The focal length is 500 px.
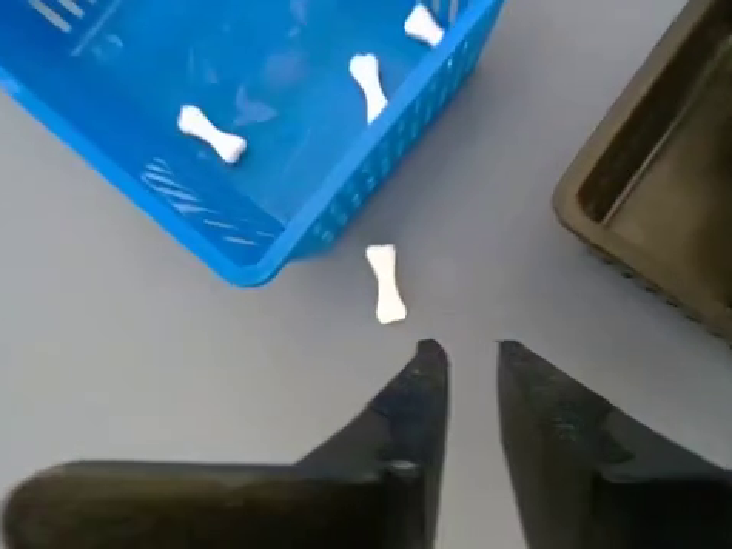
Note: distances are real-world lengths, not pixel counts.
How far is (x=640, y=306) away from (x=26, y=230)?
0.691 feet

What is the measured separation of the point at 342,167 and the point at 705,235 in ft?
0.376

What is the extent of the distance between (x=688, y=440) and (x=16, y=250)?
9.13 inches

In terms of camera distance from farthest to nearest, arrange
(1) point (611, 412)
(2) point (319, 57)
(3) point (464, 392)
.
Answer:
(2) point (319, 57) > (3) point (464, 392) > (1) point (611, 412)

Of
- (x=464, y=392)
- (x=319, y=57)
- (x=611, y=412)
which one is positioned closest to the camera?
(x=611, y=412)

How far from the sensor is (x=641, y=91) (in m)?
0.103

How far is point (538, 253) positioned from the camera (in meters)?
0.154

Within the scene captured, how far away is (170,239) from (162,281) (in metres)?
0.015

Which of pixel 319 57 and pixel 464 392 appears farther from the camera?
pixel 319 57

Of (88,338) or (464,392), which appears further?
(88,338)

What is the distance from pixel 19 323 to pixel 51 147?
6.4 centimetres

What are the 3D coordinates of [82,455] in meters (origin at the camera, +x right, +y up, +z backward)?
(-0.093, -0.060, -0.172)

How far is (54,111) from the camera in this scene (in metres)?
0.124

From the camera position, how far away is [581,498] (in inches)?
2.17

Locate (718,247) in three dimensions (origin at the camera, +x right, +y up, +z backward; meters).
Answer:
(0.108, 0.008, -0.143)

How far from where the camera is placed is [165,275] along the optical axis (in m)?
0.176

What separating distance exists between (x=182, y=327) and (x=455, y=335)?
0.297 feet

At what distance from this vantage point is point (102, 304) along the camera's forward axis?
0.586ft

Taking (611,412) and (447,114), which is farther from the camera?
(447,114)

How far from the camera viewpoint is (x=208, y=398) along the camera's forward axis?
0.167 metres

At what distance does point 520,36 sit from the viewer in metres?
0.166

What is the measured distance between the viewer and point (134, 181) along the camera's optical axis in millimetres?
117

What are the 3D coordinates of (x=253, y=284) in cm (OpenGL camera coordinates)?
(-2.4, -0.2, -11.0)
